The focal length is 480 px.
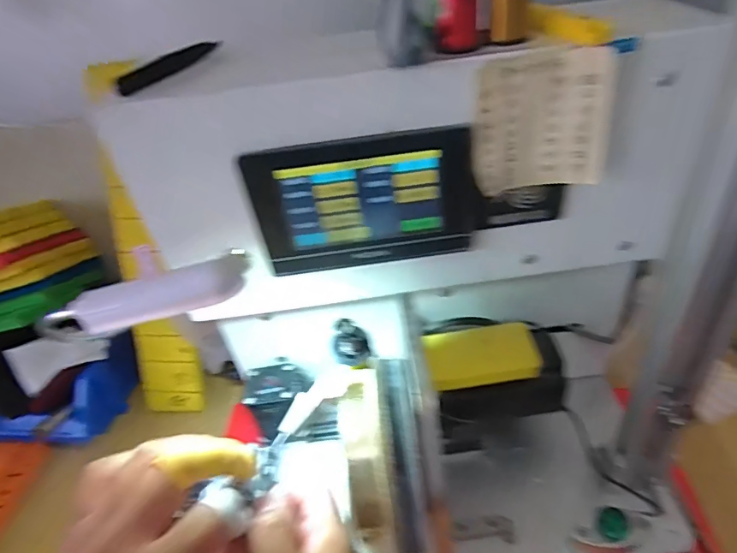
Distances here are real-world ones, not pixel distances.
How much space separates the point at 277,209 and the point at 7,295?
0.449 m

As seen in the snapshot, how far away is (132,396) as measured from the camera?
0.540m

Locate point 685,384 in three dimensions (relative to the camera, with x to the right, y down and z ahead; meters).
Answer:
(0.207, 0.070, 0.299)

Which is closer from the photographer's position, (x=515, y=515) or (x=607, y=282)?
(x=515, y=515)

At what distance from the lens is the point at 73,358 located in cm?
50.5

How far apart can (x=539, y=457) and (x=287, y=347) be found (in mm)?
250

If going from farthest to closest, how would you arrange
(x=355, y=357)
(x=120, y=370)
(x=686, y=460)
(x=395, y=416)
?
(x=120, y=370) → (x=686, y=460) → (x=355, y=357) → (x=395, y=416)

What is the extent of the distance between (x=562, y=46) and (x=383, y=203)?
0.426 ft

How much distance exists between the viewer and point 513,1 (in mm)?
266

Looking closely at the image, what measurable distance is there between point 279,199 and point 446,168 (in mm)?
103

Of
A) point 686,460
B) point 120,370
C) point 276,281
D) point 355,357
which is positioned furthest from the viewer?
point 120,370

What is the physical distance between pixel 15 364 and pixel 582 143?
22.48 inches

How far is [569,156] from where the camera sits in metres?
0.287

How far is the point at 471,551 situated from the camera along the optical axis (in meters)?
0.364

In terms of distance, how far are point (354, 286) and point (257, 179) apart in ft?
0.368

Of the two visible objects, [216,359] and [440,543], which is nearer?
[440,543]

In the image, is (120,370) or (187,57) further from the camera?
(120,370)

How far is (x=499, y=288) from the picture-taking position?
0.434 meters

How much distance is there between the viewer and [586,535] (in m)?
0.336

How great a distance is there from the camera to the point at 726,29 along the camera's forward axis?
0.226 m

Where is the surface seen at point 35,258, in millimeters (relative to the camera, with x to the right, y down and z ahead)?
(-371, -19, 572)

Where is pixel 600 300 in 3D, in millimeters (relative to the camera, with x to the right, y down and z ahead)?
(213, 22, 431)

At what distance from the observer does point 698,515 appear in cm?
36.5
